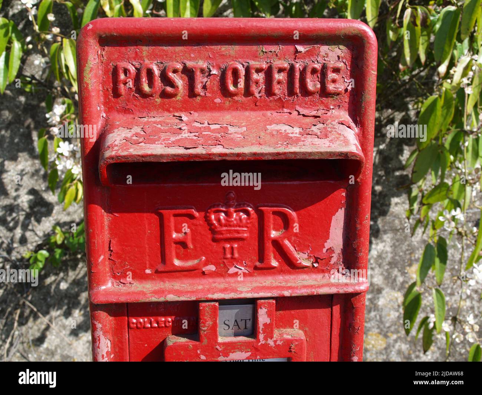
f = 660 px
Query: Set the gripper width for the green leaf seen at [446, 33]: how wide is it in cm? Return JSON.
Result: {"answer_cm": 2.0}
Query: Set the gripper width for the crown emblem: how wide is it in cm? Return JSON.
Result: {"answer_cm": 4.2}
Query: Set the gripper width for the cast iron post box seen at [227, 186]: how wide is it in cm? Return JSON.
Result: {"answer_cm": 24.4}
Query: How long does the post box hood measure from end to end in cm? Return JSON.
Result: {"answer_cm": 20.4}
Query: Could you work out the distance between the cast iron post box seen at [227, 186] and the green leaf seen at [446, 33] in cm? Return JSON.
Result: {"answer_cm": 28.9}
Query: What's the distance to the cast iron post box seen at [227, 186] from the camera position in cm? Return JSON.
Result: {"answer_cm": 57.0}
